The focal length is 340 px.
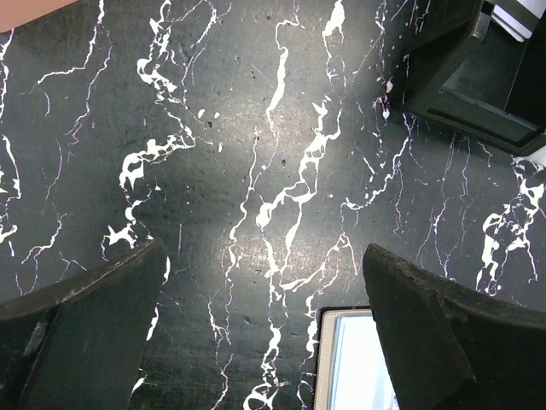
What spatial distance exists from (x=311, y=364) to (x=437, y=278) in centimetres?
23.1

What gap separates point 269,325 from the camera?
0.285 metres

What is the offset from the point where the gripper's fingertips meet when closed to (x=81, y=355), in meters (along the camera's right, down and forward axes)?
(-0.045, 0.019, -0.066)

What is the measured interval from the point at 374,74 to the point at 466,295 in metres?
0.228

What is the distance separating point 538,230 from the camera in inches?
12.65

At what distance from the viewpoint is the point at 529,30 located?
27.7 cm

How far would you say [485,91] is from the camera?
0.285 meters

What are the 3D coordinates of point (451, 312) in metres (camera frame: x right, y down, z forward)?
(0.043, 0.025, 0.078)

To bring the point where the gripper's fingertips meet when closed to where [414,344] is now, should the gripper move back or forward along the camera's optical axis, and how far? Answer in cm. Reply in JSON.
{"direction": "back", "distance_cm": 5.2}

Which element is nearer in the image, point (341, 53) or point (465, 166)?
point (341, 53)

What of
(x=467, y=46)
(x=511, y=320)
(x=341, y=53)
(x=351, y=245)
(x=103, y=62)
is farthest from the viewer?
(x=351, y=245)

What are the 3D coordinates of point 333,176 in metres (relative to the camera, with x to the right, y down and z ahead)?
(0.055, -0.026, 0.276)

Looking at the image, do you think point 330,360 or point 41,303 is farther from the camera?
point 330,360

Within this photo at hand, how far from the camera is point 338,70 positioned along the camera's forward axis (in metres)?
0.264

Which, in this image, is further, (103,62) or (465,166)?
(465,166)

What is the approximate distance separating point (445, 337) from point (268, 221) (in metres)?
0.197

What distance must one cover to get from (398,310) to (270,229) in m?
0.170

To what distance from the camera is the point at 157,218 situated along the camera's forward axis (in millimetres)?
256

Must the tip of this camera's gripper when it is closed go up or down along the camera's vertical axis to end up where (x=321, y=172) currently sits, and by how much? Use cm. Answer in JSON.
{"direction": "up", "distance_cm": 4.8}

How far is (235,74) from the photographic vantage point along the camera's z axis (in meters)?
0.251

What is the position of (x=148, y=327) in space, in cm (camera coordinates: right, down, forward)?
(-4.6, 4.7, 13.0)

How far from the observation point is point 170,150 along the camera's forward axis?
25.0 centimetres

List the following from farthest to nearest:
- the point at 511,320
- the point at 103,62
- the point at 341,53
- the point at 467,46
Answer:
the point at 341,53 > the point at 103,62 > the point at 467,46 > the point at 511,320

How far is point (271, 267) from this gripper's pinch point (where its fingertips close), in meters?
0.132

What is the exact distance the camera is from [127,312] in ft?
0.360

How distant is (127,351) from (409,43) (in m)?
0.293
